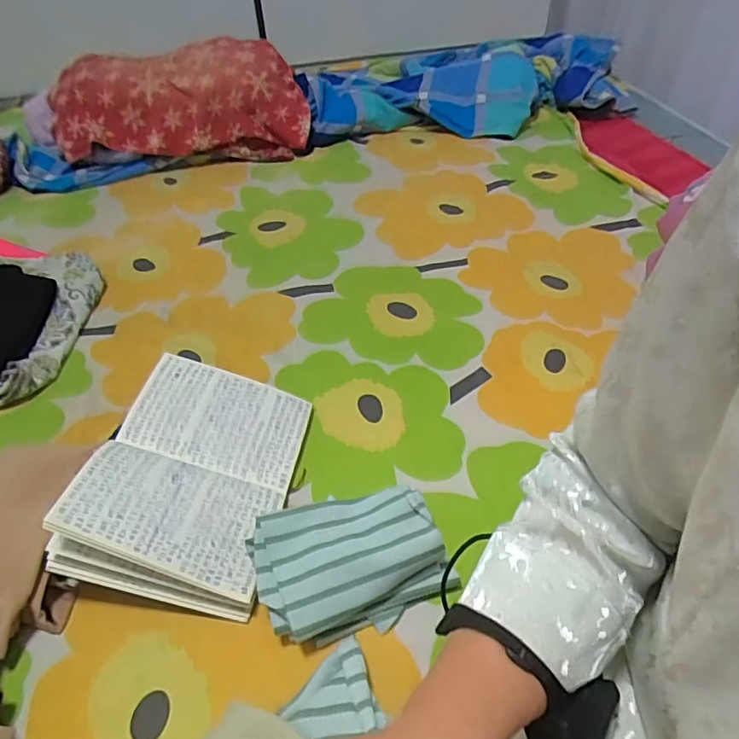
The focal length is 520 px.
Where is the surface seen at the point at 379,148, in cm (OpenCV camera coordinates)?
(2.5, -55.8, 132.6)

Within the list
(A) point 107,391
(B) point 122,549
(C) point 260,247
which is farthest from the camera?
(C) point 260,247

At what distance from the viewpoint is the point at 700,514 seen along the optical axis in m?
0.179

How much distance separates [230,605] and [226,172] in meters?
1.028

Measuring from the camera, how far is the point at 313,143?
4.427 feet

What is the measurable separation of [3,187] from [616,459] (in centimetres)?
143.4

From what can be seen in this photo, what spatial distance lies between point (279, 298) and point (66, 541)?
0.505 metres

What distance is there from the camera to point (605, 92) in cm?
133.3

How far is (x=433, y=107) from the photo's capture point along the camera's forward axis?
1.336 meters

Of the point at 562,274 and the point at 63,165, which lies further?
the point at 63,165

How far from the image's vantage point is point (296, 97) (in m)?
1.299

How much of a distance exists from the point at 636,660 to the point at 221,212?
1068 mm

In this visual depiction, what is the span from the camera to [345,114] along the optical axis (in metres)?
1.323

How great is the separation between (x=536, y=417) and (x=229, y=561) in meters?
0.422

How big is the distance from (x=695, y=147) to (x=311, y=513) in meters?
1.282

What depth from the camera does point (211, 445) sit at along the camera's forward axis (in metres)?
0.624

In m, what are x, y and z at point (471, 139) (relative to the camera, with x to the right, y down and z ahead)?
(0.257, -0.579, 1.318)

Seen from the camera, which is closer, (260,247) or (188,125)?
(260,247)

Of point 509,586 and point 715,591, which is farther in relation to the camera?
point 509,586

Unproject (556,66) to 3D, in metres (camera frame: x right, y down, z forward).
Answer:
(0.509, -0.824, 1.423)

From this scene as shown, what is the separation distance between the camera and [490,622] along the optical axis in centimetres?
26.7

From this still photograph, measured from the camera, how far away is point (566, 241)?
998mm

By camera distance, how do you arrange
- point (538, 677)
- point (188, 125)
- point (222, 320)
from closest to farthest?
point (538, 677) → point (222, 320) → point (188, 125)
